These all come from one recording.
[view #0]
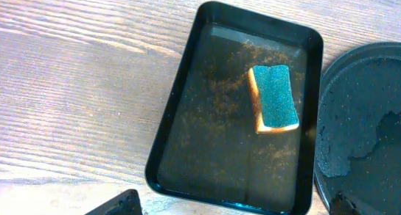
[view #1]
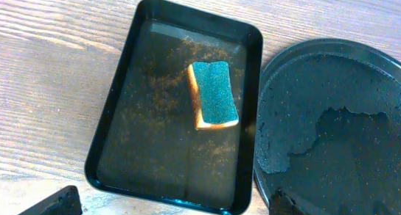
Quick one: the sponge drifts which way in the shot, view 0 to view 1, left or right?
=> Left.
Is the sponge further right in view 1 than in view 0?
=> No.
